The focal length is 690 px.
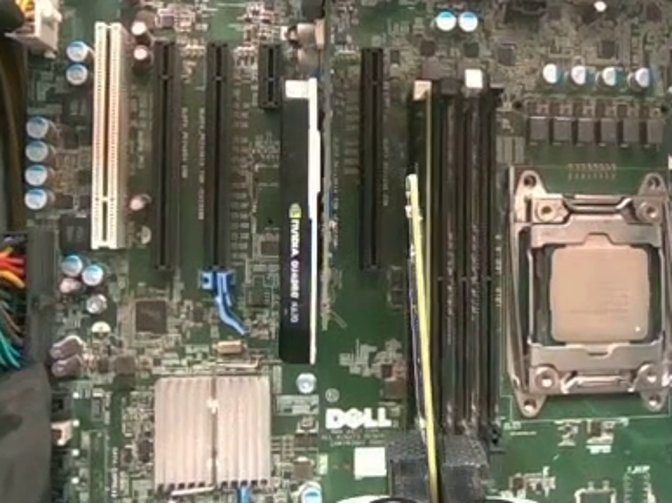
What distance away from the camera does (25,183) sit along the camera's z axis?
27.3 centimetres

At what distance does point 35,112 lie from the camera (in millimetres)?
275

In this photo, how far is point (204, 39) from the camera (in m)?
0.279

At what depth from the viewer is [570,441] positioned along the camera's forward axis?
0.293 metres

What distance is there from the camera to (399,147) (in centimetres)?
28.5

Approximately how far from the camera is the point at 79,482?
0.933 feet

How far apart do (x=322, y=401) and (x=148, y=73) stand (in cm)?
15.0

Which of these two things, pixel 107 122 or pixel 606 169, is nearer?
pixel 107 122

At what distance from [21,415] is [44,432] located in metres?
0.022

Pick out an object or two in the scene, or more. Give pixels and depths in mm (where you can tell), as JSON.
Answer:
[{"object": "processor socket", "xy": [599, 296], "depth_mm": 284}, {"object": "motherboard", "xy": [162, 314], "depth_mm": 282}, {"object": "stick", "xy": [422, 333]}]

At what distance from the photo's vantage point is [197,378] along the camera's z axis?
28.1 cm

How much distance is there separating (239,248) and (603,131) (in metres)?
0.160

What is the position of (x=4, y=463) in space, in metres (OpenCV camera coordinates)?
(-0.100, 0.064, 0.221)

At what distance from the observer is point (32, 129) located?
268 mm

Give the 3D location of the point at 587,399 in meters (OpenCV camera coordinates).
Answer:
(0.108, 0.063, 0.293)

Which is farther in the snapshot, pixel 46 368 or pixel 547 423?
pixel 547 423

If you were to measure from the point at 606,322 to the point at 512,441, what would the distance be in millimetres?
64
